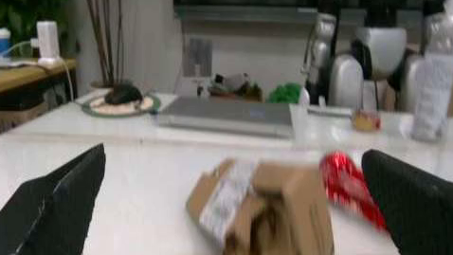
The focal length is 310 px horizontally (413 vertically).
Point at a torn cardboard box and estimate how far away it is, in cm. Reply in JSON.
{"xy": [264, 210], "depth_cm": 28.9}
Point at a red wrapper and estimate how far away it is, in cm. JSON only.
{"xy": [347, 189], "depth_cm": 40.9}
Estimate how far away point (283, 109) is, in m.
0.773
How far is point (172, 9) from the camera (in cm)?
249.2
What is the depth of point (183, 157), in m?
0.573
